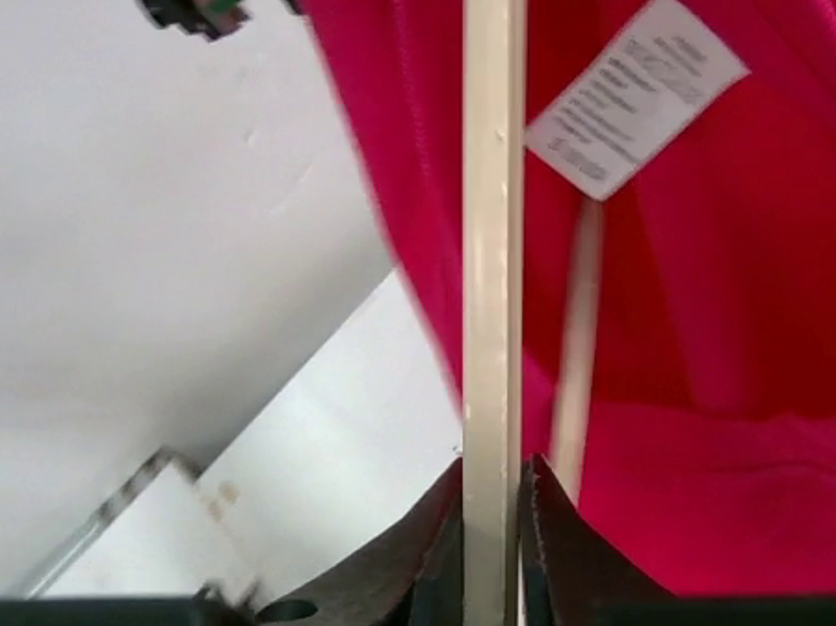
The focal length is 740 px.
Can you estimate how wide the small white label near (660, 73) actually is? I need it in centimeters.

roughly 2.4 cm

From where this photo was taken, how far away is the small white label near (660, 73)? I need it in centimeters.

I'd say 14.9 cm.

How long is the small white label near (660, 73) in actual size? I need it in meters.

That's around 0.041 m.

